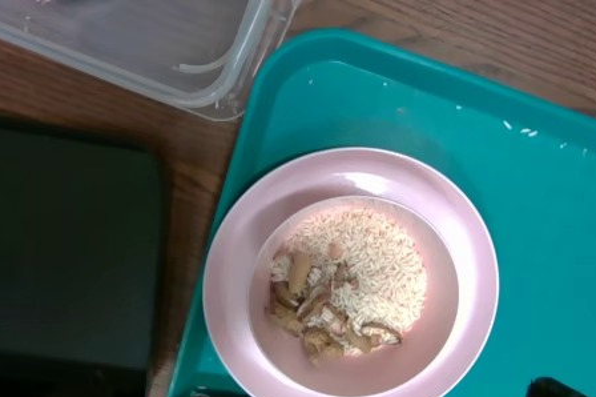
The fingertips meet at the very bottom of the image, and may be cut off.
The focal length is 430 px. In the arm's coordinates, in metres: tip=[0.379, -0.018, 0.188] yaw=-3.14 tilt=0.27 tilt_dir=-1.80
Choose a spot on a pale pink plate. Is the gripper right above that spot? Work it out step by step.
Pale pink plate: pixel (350, 288)
Where the gripper would land: (300, 239)
Gap right in the picture ~ 0.031 m
Gap up in the picture ~ -0.028 m
Picture right, in the arm's axes = (cos(yaw), sin(yaw)) = (cos(-3.14), sin(-3.14)) = (-1.000, -0.002)
Picture up, in the arm's axes = (-sin(yaw), cos(yaw)) = (0.002, -1.000)
Move = gap right * picture right + gap up * picture up = 0.031 * (-1.000, -0.002) + (-0.028) * (0.002, -1.000) = (-0.031, 0.028) m
Goal = tip + move = (0.379, -0.018) + (-0.031, 0.028) = (0.348, 0.010) m
Distance to move = sqrt((-0.031)**2 + 0.028**2) = 0.042 m
Lined up (within 0.02 m)? 0.042 >= 0.02, so no
